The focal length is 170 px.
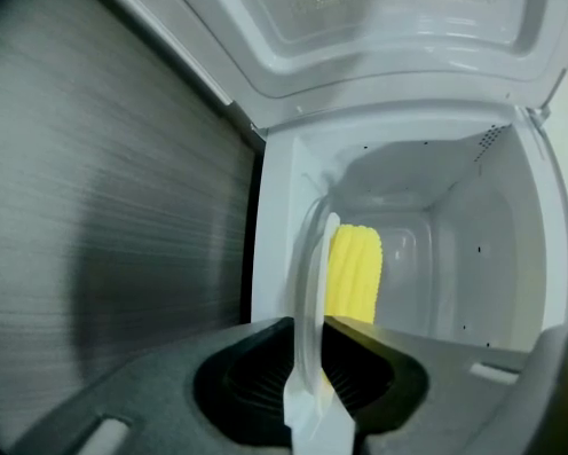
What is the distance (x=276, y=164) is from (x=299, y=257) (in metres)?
0.076

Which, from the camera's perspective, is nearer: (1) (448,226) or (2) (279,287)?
(2) (279,287)

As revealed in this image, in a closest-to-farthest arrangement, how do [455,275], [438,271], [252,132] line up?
[252,132] < [455,275] < [438,271]

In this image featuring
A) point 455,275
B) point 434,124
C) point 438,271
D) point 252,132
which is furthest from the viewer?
point 438,271

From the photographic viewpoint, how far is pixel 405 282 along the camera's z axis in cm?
26.5

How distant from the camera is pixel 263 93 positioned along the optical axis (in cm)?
10.5

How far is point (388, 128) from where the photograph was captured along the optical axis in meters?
0.109

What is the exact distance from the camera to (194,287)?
107 millimetres

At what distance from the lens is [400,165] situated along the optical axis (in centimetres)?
16.0

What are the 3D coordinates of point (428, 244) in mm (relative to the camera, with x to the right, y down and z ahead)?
(269, 30, 255)

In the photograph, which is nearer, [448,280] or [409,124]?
[409,124]

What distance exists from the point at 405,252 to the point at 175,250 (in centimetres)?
34.3

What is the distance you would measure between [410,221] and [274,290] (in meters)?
0.295

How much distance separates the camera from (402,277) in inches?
10.62

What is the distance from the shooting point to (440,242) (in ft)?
0.739

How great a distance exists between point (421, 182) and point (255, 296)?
236mm

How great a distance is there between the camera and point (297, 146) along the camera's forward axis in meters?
0.134

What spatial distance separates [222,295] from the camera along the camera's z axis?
126mm

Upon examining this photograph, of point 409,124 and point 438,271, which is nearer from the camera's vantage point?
point 409,124

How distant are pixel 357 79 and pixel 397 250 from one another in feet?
0.963

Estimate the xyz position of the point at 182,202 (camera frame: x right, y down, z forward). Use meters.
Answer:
(-0.064, -0.016, 0.104)

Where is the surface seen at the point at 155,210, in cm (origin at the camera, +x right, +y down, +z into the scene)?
(-7.4, -1.0, 8.9)

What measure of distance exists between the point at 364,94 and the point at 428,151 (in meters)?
0.089
